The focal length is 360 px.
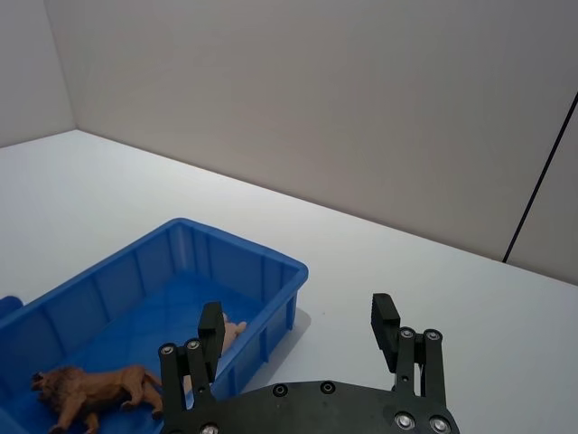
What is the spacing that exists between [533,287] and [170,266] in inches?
17.66

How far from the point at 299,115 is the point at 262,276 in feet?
0.963

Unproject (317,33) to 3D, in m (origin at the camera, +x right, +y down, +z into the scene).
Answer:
(0.042, -0.257, 0.495)

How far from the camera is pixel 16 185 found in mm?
620

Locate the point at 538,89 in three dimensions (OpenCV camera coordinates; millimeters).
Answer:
(280, -142, 393)

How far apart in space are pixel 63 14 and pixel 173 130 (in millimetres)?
349

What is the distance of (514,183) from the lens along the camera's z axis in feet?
1.463

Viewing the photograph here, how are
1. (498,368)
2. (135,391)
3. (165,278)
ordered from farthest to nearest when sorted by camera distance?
(165,278), (498,368), (135,391)

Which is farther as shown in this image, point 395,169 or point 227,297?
point 395,169

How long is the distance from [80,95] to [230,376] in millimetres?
837

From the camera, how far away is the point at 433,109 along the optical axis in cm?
45.9

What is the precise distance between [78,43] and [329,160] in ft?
2.049

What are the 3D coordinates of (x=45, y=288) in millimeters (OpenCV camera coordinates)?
(-282, 83, 411)

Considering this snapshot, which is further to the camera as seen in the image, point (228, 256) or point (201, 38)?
point (201, 38)

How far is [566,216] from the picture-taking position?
1.410 ft

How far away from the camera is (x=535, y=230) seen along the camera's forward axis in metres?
0.456

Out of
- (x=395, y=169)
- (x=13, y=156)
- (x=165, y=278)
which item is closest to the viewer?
(x=165, y=278)

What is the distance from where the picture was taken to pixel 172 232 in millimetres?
408

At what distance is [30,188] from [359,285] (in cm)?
57.9

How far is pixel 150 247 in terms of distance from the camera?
38.3cm

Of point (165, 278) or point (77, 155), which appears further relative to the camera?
point (77, 155)

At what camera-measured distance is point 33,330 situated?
0.290m

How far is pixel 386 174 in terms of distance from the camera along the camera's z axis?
531mm
